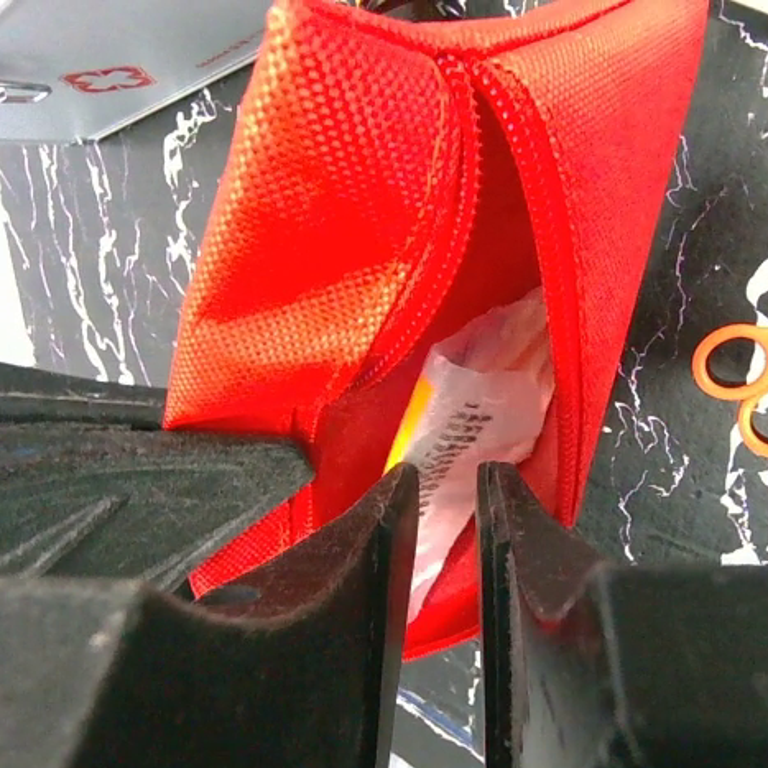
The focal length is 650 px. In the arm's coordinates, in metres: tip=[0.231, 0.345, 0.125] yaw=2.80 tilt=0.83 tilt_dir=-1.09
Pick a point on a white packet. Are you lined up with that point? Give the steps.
White packet: at (484, 403)
Spot straight below the gripper: (446, 473)
Offset right in the picture: about 0.009 m
Offset up in the picture: about 0.018 m
Picture right, in the arm's axes = (cos(yaw), sin(yaw)) = (cos(2.80), sin(2.80)) = (-0.942, 0.335)
Picture up, in the arm's axes = (-sin(yaw), cos(yaw)) = (-0.335, -0.942)
Move = offset right * picture right + offset up * picture up = 0.009 * (-0.942, 0.335) + 0.018 * (-0.335, -0.942) = (-0.015, -0.014) m
New position = tip + move = (0.231, 0.345) + (-0.015, -0.014) = (0.216, 0.331) m
Length of the move = sqrt((-0.015)^2 + (-0.014)^2) = 0.021 m
Lined up (within 0.02 m)? 0.021 >= 0.02, so no
